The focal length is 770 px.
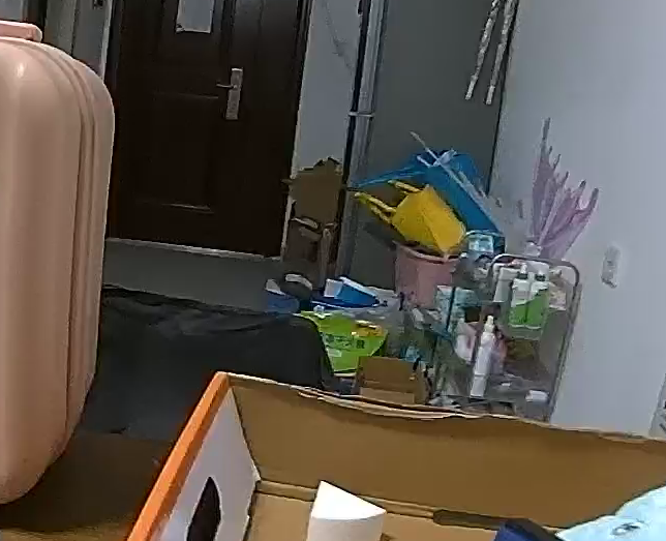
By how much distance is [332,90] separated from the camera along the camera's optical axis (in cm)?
454.6

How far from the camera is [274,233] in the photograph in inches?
185.96

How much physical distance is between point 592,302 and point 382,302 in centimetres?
103.4

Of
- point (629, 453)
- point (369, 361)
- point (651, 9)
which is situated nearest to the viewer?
point (629, 453)

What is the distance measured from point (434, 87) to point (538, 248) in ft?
2.977

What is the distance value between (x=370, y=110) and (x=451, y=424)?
252.4 cm

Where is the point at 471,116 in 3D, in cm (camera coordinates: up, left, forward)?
(59.0, -53.1, 289.7)

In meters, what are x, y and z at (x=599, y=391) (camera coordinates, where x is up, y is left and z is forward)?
(-0.273, -0.633, 1.740)

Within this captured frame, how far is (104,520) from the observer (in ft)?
1.233

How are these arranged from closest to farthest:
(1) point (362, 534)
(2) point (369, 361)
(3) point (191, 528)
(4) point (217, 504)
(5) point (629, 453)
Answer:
(3) point (191, 528) < (4) point (217, 504) < (1) point (362, 534) < (5) point (629, 453) < (2) point (369, 361)

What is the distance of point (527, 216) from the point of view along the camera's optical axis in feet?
7.997

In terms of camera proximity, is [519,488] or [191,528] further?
[519,488]

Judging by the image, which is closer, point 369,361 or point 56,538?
point 56,538

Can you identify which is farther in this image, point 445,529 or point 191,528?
point 445,529

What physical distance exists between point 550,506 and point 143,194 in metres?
4.410

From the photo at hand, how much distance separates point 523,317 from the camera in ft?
6.078

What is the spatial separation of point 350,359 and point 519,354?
2.278 feet

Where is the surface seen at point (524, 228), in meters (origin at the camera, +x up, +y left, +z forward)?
(0.141, -0.618, 2.444)

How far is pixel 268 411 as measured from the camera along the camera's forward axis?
424 mm

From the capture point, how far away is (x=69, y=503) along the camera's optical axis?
38.5 centimetres

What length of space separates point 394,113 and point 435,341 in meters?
0.976

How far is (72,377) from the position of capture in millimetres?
384

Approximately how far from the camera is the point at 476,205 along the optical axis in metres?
2.330
